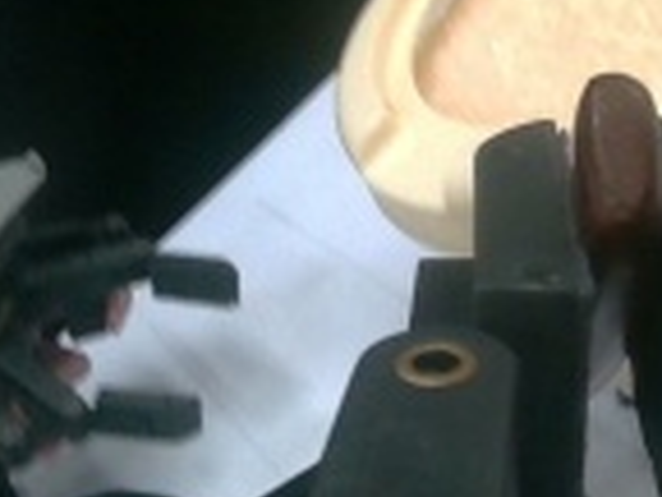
Estimate the distance between the camera and the surface at (291,52). Use a full sentence.
Answer:
The depth at the surface at (291,52) is 53.6 inches.
Estimate the distance between the camera and the surface at (236,200). Use a full sentence.
Answer:
The depth at the surface at (236,200) is 25.3 inches.
Estimate the distance between the camera and the surface at (434,365). Use a full sentence.
Answer:
The depth at the surface at (434,365) is 2.9 inches.
Estimate the distance between the camera and the surface at (549,342). Use a full sentence.
Answer:
The depth at the surface at (549,342) is 3.1 inches.
Estimate the distance between the camera and the surface at (186,34). Use a full sentence.
Answer:
The depth at the surface at (186,34) is 50.6 inches.
